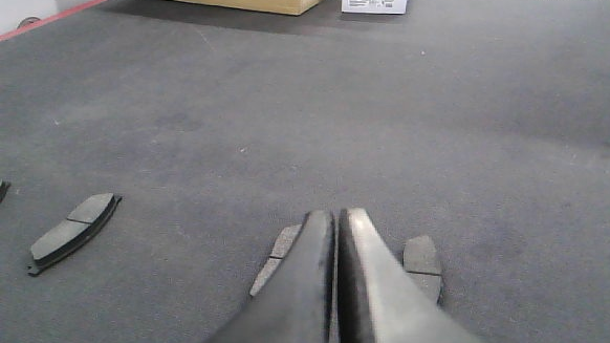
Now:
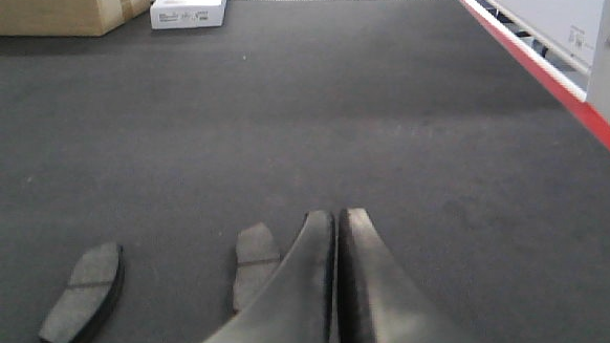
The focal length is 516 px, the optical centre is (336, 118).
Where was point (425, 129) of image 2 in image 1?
[602, 163]
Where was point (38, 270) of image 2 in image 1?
[247, 234]
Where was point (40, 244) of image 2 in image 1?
[249, 212]
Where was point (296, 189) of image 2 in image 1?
[461, 205]
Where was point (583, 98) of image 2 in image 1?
out of view
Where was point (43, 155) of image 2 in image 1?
[252, 130]
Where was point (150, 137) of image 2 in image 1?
[335, 127]
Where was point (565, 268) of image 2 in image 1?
out of view
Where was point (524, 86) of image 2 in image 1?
out of view
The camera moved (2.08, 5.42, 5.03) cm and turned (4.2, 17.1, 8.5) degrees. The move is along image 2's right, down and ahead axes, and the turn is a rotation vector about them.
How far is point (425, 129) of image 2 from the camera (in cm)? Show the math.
In image 1: (602, 163)
Lens distortion: small
Corrected for the turn = (602, 163) rotated by (-4.2, -17.1, -8.5) degrees = (436, 170)
Parallax in y = 170 − 129 = 41 px
Pixels from centre = 170 − 118 = 52 px
Depth = (focal length × move down − pixels from centre × move ahead) ÷ parallax = (516 × 5.42 − 52 × 5.03) ÷ 41 = (2796.72 − 261.56) ÷ 41 = 2535.16 ÷ 41 = 61.8 cm
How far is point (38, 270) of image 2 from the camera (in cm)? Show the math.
In image 1: (247, 234)
Lens distortion: small
Corrected for the turn = (247, 234) rotated by (-4.2, -17.1, -8.5) degrees = (95, 314)
Parallax in x = 95 − 38 = 57 px
Pixels from centre = 95 − 336 = -241 px
Depth = (focal length × move right − pixels from centre × move ahead) ÷ parallax = (516 × 2.08 − (-241) × 5.03) ÷ 57 = (1073.28 − (-1212.23)) ÷ 57 = 2285.51 ÷ 57 = 40.1 cm
